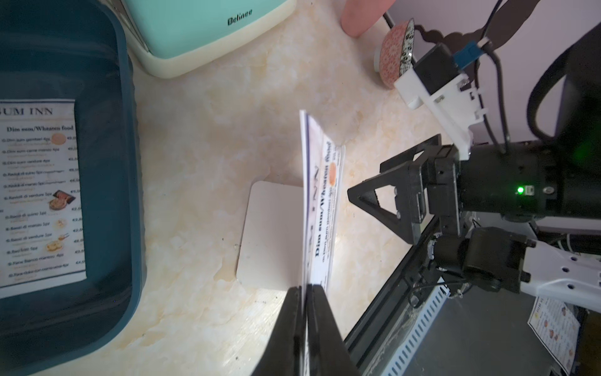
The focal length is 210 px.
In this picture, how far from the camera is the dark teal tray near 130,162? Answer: About 8.9 in
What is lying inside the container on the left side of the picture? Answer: A printed menu sheet
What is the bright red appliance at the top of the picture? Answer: It's mint green, not red.
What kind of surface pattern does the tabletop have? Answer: Beige, mottled, stone-like pattern
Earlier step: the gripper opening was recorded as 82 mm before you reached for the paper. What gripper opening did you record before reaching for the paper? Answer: The recorded gripper opening was 82 mm.
